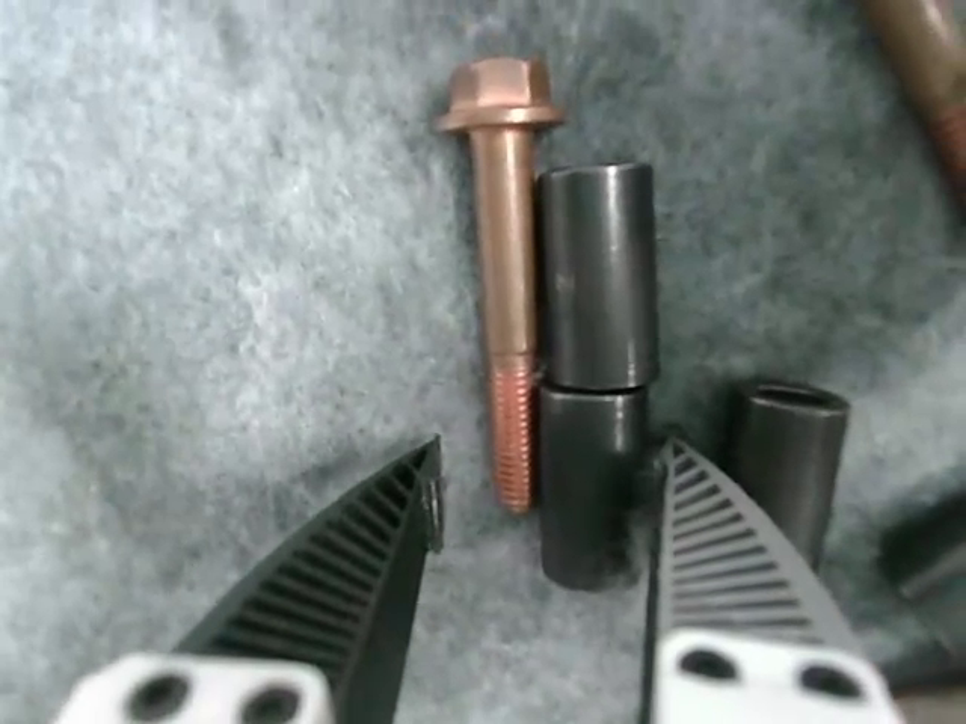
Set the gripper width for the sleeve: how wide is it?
1.6 centimetres wide.
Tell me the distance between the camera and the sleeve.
It's 10.8 centimetres away.
